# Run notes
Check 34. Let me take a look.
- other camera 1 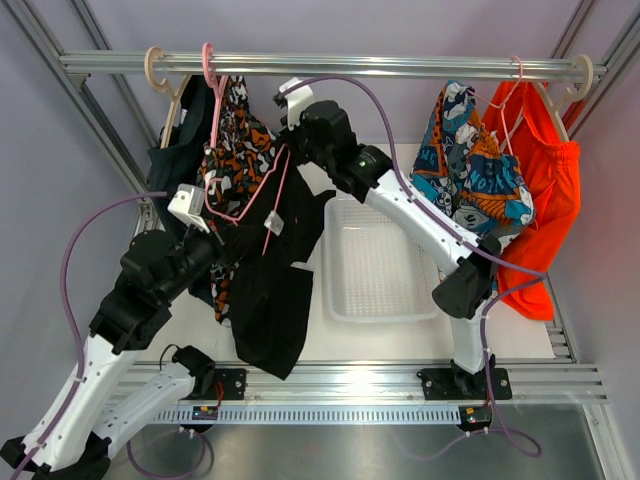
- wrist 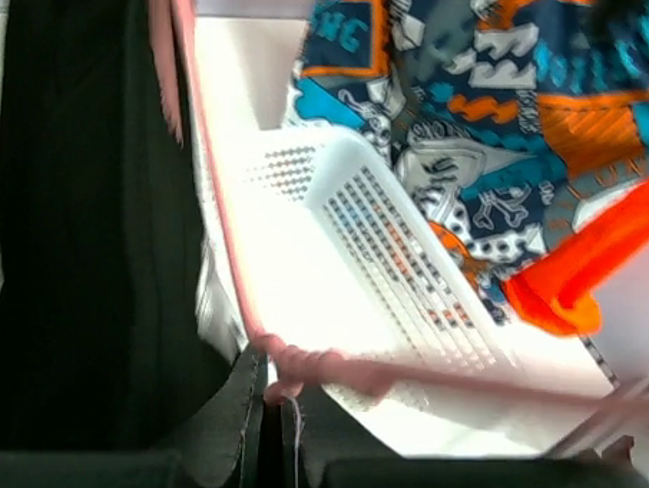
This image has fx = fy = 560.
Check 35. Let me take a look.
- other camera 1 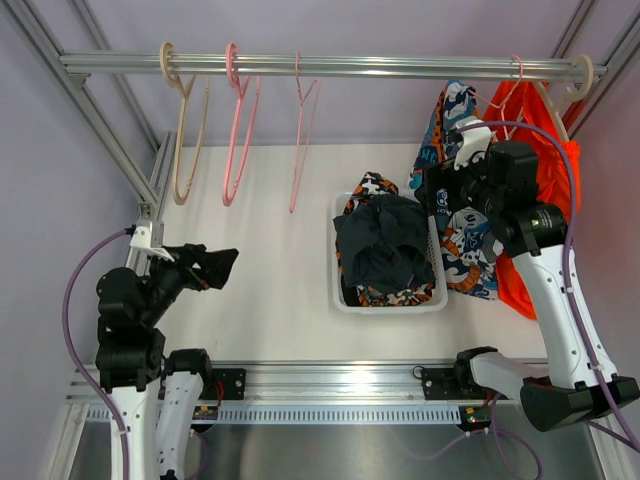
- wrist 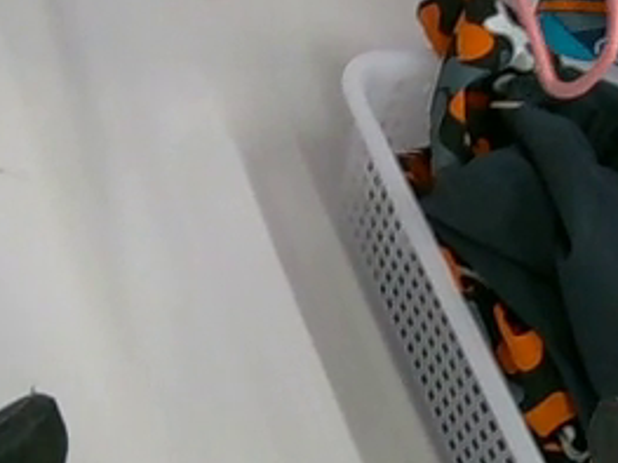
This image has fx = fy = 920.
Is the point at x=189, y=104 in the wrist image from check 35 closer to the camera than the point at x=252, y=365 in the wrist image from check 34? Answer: no
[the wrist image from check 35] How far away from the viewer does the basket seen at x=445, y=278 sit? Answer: 17.5 inches
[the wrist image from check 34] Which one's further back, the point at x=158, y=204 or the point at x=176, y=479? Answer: the point at x=158, y=204
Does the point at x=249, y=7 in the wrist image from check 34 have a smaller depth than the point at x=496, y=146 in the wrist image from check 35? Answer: no
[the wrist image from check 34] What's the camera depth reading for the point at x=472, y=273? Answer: 27.7 inches
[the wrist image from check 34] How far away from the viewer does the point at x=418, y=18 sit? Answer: 24.0 inches
